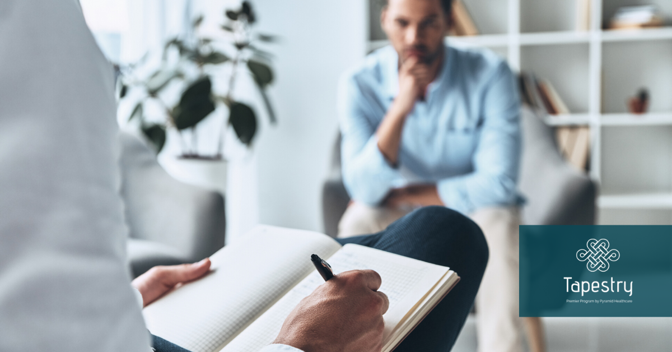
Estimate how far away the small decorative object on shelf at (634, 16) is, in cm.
227.5
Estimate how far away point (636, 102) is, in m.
2.344
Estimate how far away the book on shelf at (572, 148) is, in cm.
236.5
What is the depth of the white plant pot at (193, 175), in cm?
205.9
